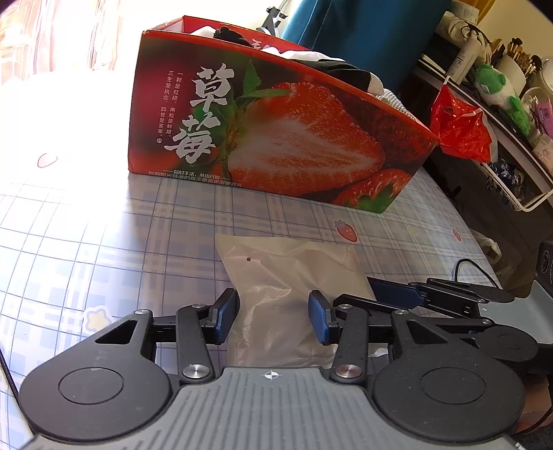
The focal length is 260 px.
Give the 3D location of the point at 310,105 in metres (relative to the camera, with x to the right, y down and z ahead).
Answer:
(0.031, -0.104, 0.189)

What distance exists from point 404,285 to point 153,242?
20.2cm

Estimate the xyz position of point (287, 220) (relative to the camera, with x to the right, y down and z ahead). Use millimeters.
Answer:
(14, -13, 248)

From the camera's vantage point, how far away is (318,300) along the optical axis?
12.4cm

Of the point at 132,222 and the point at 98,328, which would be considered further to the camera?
the point at 132,222

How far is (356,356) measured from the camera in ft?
0.22

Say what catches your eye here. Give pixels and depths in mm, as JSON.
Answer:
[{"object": "strawberry box", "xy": [277, 138], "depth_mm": 211}, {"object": "translucent plastic bag", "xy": [294, 294], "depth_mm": 167}]

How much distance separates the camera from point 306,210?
26.8 centimetres

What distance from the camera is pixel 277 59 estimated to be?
0.16m

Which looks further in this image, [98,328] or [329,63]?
[329,63]

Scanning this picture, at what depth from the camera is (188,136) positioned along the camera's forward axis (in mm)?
193

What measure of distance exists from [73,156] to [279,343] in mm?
254

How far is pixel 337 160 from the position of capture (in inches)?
9.45

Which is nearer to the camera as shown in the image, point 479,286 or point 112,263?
point 112,263

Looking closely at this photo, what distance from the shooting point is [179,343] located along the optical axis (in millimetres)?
73

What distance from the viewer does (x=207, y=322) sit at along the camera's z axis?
98mm

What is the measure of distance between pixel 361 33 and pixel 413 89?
26.0cm

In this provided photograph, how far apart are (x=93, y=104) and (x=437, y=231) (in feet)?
1.86
